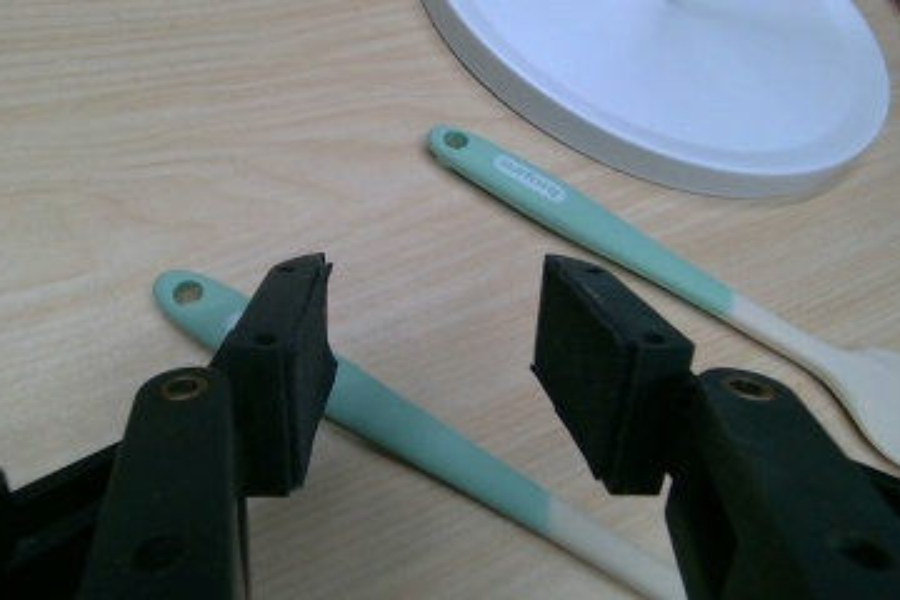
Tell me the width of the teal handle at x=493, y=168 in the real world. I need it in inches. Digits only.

0.5

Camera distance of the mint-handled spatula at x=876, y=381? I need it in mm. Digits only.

167

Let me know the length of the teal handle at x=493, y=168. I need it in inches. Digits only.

4.2

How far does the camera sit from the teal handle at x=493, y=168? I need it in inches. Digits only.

6.6

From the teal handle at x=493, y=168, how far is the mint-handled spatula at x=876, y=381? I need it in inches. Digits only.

5.3

